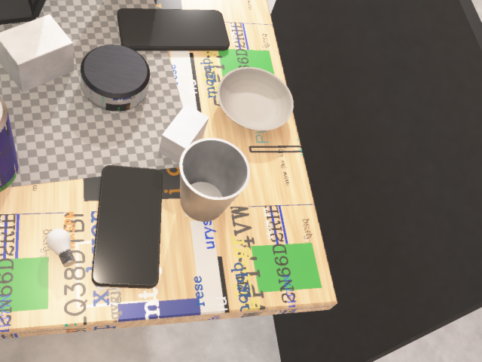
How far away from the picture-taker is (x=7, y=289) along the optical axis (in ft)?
1.886

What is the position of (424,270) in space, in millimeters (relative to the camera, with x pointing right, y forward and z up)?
(273, 839, -133)

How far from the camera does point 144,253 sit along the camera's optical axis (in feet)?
2.030

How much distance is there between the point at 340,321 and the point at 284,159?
508mm

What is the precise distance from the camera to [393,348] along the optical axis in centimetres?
94.1

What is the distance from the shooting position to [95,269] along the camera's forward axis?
59.7cm

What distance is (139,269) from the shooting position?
609 millimetres

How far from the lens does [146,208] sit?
25.41 inches

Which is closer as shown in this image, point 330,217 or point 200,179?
point 200,179

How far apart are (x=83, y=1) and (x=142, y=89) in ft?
0.621

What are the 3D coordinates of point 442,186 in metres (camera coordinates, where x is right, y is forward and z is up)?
(0.283, 0.793, -0.008)

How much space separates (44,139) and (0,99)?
4.57 inches

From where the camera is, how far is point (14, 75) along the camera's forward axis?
2.233 ft

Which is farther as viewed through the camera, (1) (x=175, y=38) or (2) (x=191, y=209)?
(1) (x=175, y=38)

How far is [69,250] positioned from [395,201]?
1.764 feet

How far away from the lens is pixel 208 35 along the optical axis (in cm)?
79.8

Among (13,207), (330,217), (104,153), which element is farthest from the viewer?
(330,217)
